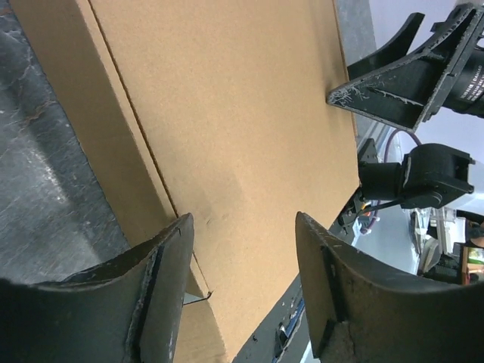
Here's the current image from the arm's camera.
Find: distance between gripper tips and the box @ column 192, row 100. Round it. Don't use digits.

Three inches.

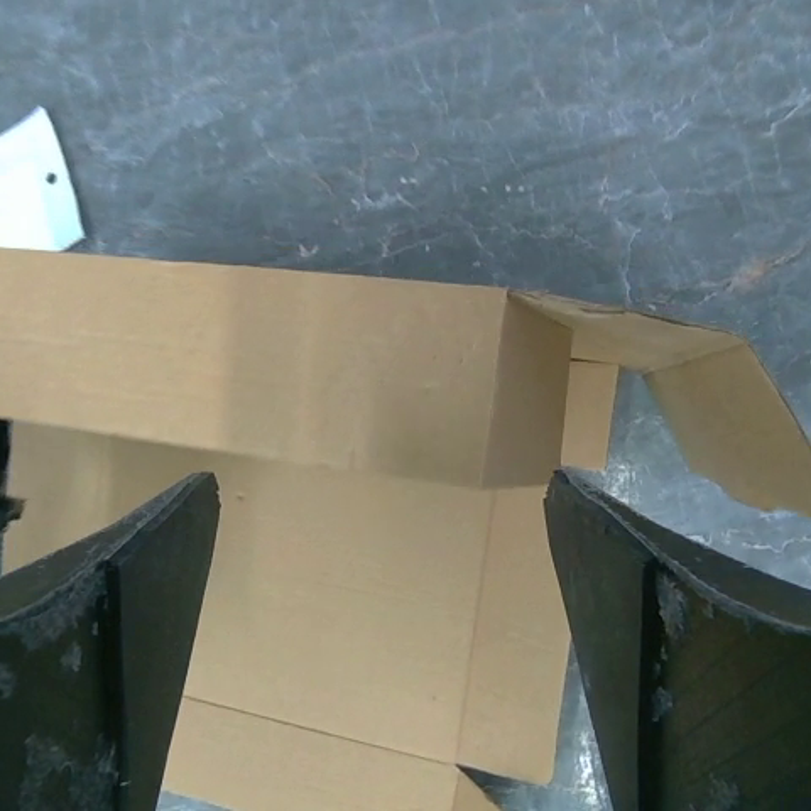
Find: distance between gripper tips and the box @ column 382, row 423. Round it. Don't use digits.

Two inches.

